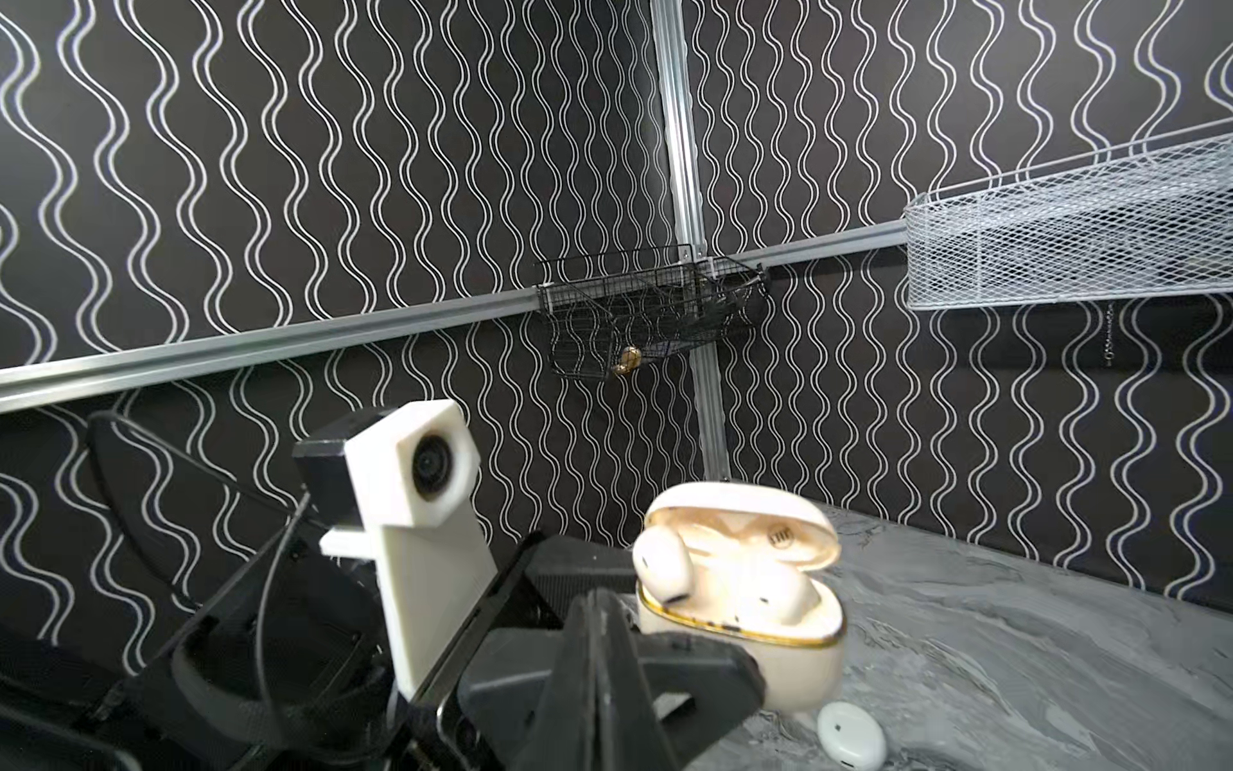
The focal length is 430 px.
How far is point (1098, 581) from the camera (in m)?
0.47
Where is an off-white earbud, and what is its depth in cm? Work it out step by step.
Pixel: (661, 555)
Edge pixels: (637, 574), (688, 554)
Apparent size = √((688 − 637)² + (574 − 554)²) = 55 px
Real size ≈ 1.5 cm
Depth = focal length × real size ÷ apparent size = 430 × 1.5 ÷ 55 = 11.7 cm
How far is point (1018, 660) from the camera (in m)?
0.40
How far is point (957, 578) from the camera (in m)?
0.51
